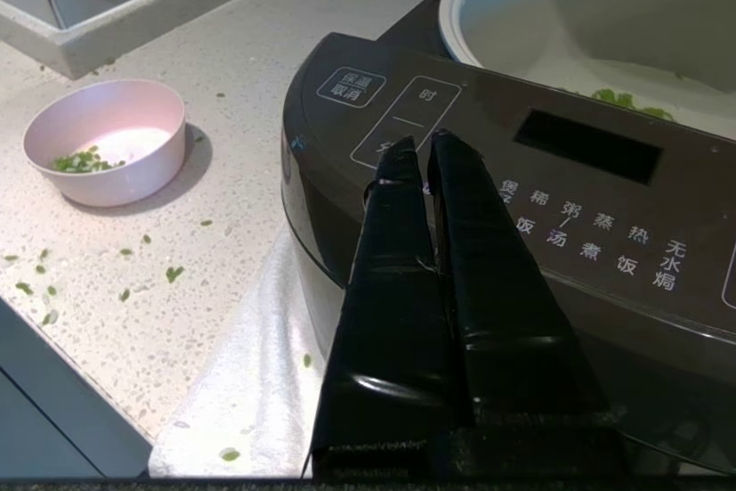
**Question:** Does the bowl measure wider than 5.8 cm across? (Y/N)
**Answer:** Y

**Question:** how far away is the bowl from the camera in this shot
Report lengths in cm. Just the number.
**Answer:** 48.8

